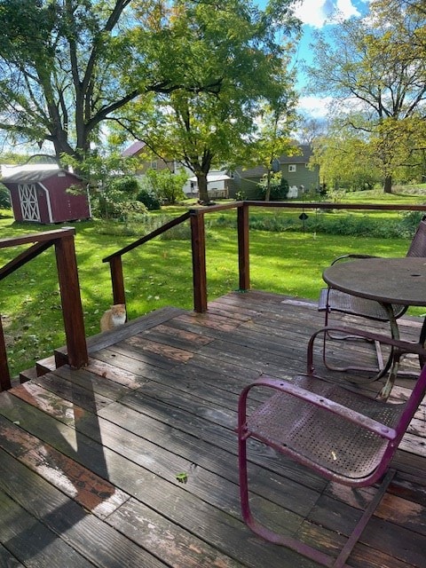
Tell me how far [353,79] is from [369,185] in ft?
54.2

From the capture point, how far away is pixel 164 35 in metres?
12.1

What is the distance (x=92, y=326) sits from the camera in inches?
186

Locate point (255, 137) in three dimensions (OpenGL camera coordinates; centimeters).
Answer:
(169, 591, -1603)

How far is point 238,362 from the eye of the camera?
273 cm

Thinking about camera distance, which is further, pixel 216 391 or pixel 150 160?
pixel 150 160

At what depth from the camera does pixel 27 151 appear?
59.7 feet

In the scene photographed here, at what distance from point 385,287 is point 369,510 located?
3.21 feet

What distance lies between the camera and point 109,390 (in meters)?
2.43

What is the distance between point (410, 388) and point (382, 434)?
57.4 inches

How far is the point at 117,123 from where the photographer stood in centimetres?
1730

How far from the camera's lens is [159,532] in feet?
4.71

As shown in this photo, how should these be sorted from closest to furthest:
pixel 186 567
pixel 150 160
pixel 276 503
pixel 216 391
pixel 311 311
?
1. pixel 186 567
2. pixel 276 503
3. pixel 216 391
4. pixel 311 311
5. pixel 150 160

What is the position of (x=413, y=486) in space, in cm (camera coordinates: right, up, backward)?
(81, -82, -162)

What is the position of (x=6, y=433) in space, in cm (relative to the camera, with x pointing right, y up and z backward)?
(-106, -77, -205)

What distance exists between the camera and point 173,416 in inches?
84.0

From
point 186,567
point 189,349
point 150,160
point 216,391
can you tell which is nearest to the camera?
point 186,567

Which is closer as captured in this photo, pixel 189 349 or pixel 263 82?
pixel 189 349

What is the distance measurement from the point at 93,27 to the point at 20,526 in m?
11.9

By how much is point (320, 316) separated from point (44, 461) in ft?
8.17

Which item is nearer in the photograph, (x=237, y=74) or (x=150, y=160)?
(x=237, y=74)

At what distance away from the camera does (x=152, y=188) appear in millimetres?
21703

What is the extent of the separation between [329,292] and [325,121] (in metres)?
20.5
